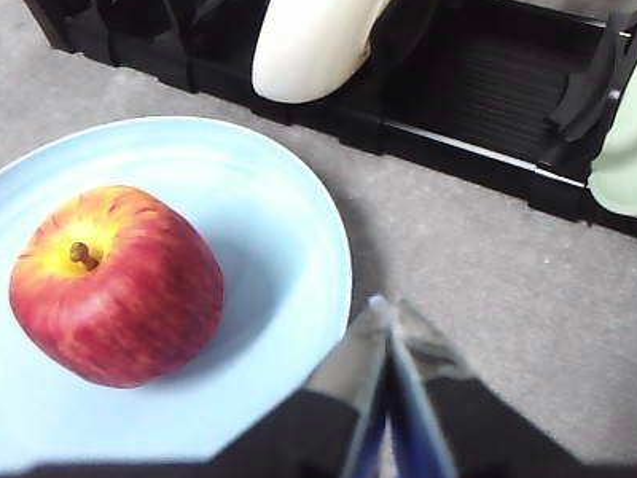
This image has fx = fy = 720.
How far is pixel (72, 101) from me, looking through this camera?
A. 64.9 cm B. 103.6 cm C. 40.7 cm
C.
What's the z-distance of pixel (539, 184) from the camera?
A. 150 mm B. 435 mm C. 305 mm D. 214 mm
C.
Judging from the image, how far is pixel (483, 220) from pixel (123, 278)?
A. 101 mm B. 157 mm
B.
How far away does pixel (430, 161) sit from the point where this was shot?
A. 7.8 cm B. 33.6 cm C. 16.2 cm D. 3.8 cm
B.
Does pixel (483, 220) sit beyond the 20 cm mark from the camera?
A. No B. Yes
B.
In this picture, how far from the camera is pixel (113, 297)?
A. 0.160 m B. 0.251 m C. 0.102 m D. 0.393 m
B.
